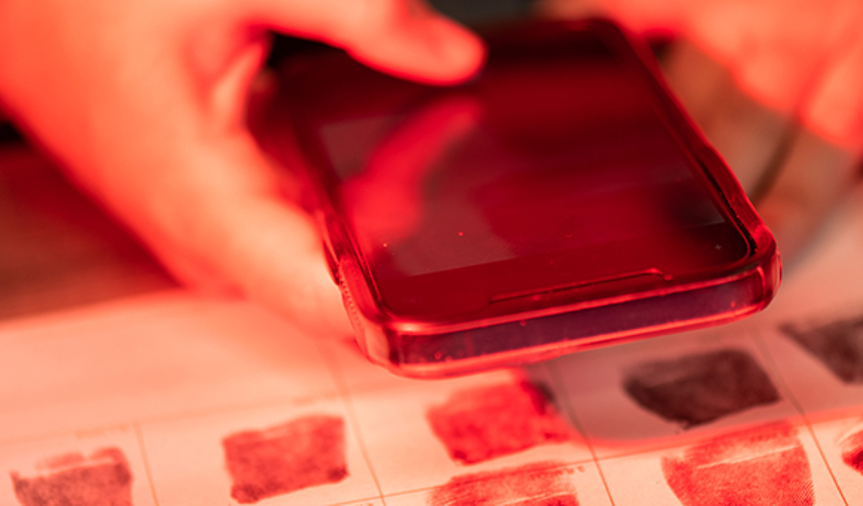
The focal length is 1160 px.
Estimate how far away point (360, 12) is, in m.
0.225
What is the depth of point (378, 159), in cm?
21.8
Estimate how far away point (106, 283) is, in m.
0.240
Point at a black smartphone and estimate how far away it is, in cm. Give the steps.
Pixel: (521, 203)
Edge pixels: (276, 131), (775, 247)
Apparent size = √((775 - 276)² + (247 - 131)²) = 512 px
Physical size ≈ 9.1 cm
Distance from the camera = focal length · physical size / apparent size = 1160 · 9.1 / 512 = 20.6 cm
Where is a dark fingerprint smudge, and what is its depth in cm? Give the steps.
Pixel: (700, 386)
Edge pixels: (624, 389), (772, 384)
Apparent size = √((772 - 624)² + (389 - 384)²) = 148 px
Physical size ≈ 2.7 cm
Distance from the camera = focal length · physical size / apparent size = 1160 · 2.7 / 148 = 21.2 cm
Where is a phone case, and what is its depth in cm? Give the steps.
Pixel: (549, 305)
Edge pixels: (317, 207), (777, 279)
Apparent size = √((777 - 317)² + (279 - 207)²) = 466 px
Physical size ≈ 7.4 cm
Distance from the camera = focal length · physical size / apparent size = 1160 · 7.4 / 466 = 18.4 cm
